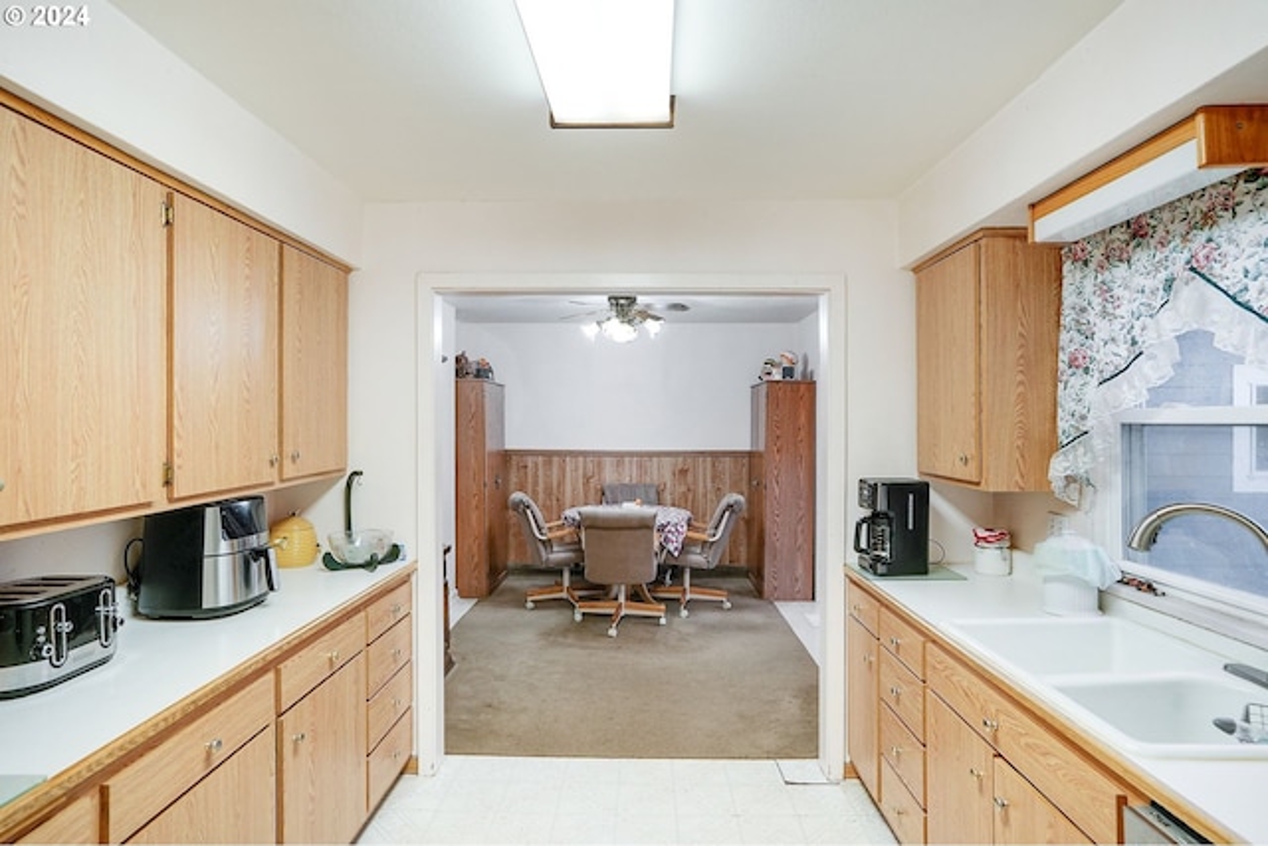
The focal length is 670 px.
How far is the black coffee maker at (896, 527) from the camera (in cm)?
253.5
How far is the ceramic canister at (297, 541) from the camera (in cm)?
264.3
